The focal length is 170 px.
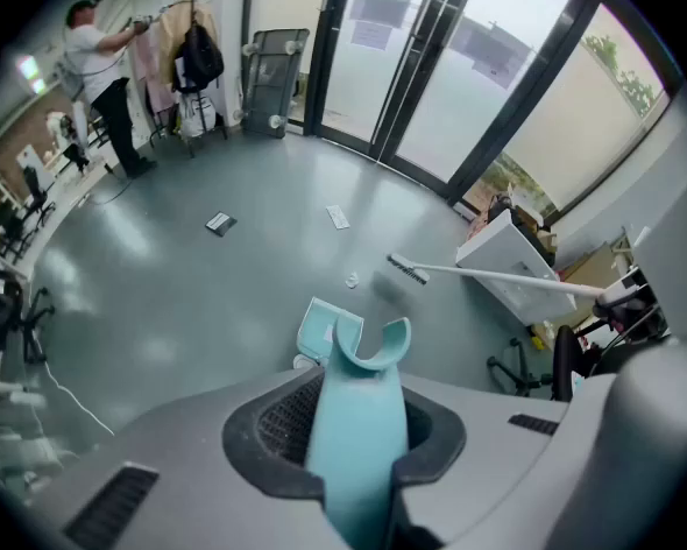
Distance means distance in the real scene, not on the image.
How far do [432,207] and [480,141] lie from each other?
78.2cm

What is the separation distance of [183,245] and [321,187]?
3.527 ft

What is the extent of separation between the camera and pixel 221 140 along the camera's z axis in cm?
145.3

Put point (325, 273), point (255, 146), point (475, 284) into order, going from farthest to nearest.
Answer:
1. point (255, 146)
2. point (475, 284)
3. point (325, 273)

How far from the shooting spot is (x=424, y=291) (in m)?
1.084

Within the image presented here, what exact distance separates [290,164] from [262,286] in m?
1.163

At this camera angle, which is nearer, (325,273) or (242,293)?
(242,293)

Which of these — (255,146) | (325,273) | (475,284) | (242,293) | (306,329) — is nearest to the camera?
(306,329)

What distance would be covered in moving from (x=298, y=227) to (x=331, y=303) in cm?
53.8

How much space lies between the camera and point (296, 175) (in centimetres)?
133.8

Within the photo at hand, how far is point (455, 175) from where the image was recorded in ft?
4.785

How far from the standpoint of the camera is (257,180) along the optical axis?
1230 millimetres

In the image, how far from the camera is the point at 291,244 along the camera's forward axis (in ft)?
3.374

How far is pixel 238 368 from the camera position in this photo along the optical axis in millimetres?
673

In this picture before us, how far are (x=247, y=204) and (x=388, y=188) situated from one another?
1.200 m

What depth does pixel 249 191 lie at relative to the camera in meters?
1.159

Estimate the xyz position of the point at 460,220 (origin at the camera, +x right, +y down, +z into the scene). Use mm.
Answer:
(1203, -568, 1593)

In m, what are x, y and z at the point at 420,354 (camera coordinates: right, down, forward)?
(0.438, 0.447, 0.889)

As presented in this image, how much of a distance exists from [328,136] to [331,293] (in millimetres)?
1822

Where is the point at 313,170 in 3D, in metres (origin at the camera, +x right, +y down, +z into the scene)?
(-0.257, -0.916, 1.412)

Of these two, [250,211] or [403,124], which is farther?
[403,124]

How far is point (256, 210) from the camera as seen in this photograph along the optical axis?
3.583 ft

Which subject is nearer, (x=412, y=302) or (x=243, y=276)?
(x=243, y=276)
